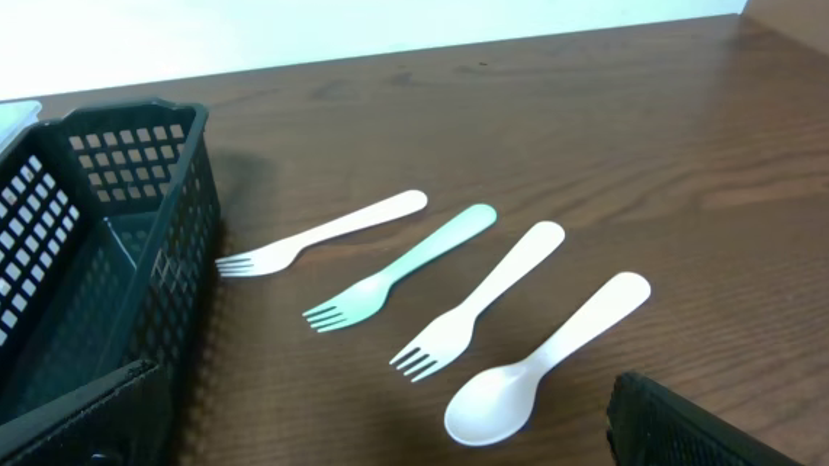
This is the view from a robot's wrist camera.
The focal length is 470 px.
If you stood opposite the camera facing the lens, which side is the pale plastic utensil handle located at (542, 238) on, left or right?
left
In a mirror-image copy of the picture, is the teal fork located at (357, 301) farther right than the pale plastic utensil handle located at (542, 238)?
yes
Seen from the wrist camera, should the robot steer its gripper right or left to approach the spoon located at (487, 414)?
right
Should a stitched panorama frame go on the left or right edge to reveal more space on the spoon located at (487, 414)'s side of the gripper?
right
